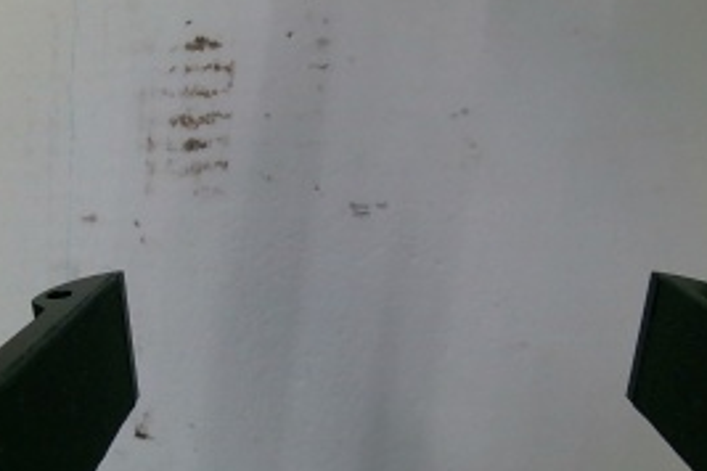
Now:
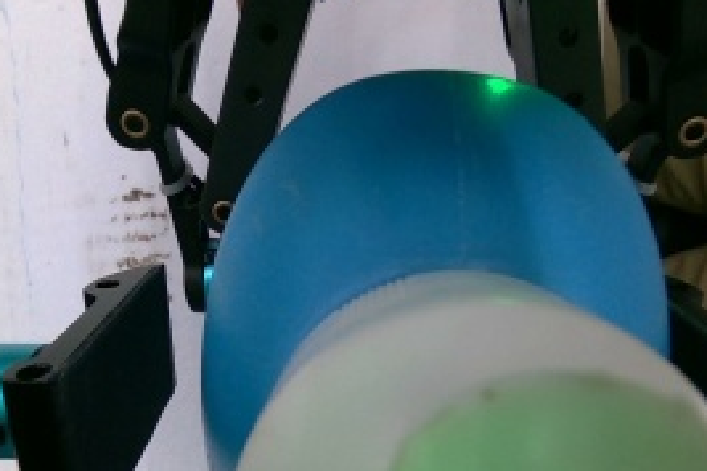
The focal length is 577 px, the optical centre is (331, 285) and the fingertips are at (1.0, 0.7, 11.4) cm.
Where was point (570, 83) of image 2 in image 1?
out of view
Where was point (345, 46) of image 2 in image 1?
out of view
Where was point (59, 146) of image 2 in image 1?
out of view
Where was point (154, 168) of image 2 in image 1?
[226, 13]
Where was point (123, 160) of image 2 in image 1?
[190, 3]
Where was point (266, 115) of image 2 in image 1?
out of view
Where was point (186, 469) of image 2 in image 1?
[221, 369]
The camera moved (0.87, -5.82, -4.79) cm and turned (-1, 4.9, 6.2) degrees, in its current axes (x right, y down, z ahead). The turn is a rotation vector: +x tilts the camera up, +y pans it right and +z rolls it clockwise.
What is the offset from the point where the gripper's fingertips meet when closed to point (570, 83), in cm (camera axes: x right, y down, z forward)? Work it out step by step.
In image 1: out of view, so can't triangulate
Estimated depth ≈ 12.0 cm
Right of the camera = (x - centre x) × depth / focal length = (570 - 331) × 12.0 / 577 = 5.0 cm
Down from the camera = (y - centre y) × depth / focal length = (83 - 285) × 12.0 / 577 = -4.2 cm
Offset = (right, down, depth) - fingertips = (5.0, -4.2, 12.0) - (1.0, 0.7, 11.4) = (4.0, -4.9, 0.6) cm
Between the fingers? no
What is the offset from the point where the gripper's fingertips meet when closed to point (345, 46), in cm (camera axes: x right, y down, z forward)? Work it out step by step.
In image 1: out of view, so can't triangulate
Estimated depth ≈ 29.0 cm
Right of the camera = (x - centre x) × depth / focal length = (345 - 331) × 29.0 / 577 = 0.7 cm
Down from the camera = (y - centre y) × depth / focal length = (46 - 285) × 29.0 / 577 = -12.0 cm
Offset = (right, down, depth) - fingertips = (0.7, -12.0, 29.0) - (1.0, 0.7, 11.4) = (-0.3, -12.7, 17.6) cm
Between the fingers? no
